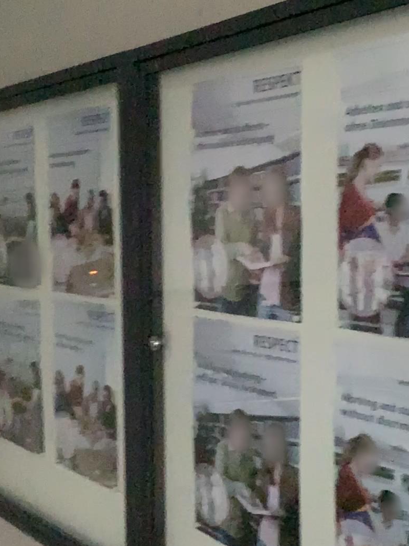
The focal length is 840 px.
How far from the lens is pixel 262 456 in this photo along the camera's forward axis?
1444mm

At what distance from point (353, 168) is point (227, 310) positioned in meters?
0.38

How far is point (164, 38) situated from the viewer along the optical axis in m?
1.64

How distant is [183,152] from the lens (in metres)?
1.61

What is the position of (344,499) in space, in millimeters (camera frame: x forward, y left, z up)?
(1296, -219, -353)

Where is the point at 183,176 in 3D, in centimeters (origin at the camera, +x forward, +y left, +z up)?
(161, 4, 18)

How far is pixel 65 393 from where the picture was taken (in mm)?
2025

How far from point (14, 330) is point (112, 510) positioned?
613 millimetres

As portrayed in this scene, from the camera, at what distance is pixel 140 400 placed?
1.75 meters

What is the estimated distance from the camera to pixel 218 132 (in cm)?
152

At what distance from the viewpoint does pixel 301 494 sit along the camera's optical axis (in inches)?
53.6

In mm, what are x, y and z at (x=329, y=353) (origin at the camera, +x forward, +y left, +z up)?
(1308, -195, -126)

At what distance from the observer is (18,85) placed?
83.5 inches

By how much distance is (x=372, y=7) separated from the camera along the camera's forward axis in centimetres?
118

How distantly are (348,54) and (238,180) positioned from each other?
31cm
